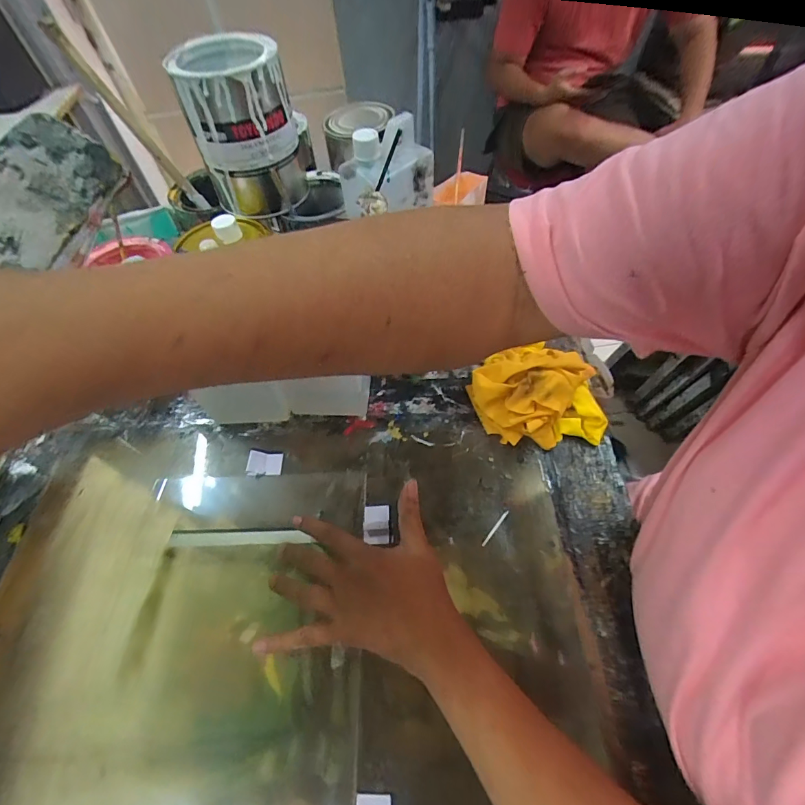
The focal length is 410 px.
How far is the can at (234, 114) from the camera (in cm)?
44.7
